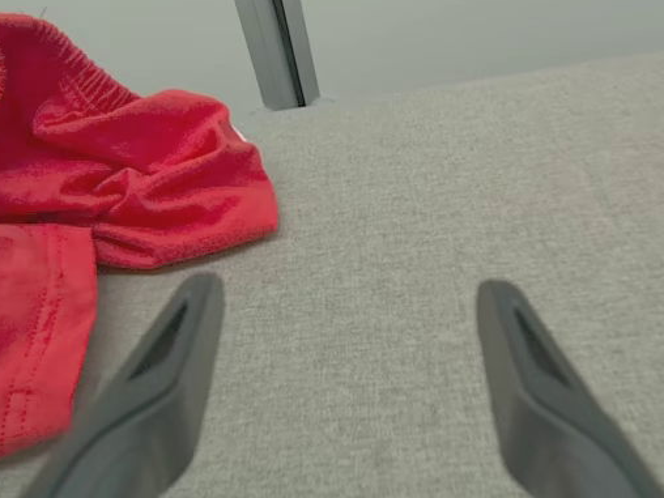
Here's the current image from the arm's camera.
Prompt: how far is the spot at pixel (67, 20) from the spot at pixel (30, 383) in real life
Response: approximately 22.3 inches

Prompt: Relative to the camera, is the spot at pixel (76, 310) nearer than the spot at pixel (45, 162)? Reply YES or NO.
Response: YES

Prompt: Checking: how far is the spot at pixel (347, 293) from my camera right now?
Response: approximately 9.1 inches

